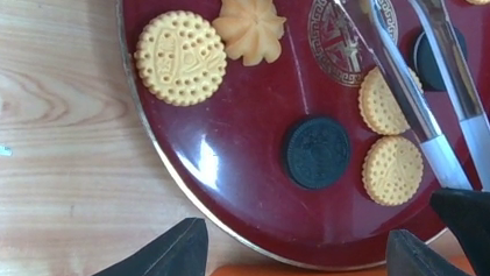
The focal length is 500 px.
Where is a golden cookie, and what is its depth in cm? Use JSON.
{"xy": [179, 55], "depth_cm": 26.1}
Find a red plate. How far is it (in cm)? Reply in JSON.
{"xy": [319, 230], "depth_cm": 33.2}
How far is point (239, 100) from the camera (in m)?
0.293
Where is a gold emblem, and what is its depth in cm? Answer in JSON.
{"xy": [343, 59], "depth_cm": 32.3}
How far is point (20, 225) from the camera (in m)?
0.249
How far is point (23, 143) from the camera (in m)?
0.244
